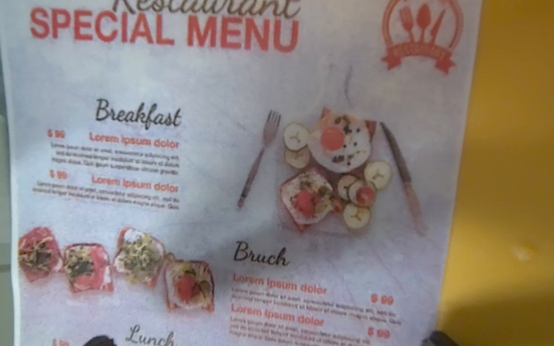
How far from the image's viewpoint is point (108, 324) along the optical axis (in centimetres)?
12.0

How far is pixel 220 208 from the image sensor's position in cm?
10.8

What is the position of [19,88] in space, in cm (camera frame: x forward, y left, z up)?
(10.9, 8.6, 2.6)

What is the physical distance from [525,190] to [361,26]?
0.058 meters

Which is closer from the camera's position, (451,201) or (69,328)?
(451,201)

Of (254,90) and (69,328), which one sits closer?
(254,90)

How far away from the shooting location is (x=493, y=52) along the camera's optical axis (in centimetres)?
8.6

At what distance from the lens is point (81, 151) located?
4.33 inches

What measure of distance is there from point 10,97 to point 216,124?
0.238 ft

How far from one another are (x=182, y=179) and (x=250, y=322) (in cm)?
5.0

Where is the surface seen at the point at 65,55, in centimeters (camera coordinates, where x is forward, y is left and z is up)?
(10.5, 6.8, 3.5)

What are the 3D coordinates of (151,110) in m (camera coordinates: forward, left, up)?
(0.105, 0.040, 0.019)

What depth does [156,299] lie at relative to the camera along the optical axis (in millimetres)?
116

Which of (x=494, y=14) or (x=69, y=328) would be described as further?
(x=69, y=328)

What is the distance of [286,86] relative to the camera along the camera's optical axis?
0.100 m

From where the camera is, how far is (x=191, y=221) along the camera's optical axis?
0.110 m

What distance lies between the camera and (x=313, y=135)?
3.97 inches

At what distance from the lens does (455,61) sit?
9.1cm

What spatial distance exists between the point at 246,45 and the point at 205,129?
27 millimetres

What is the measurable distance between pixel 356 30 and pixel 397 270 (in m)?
0.067

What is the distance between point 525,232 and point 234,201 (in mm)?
79
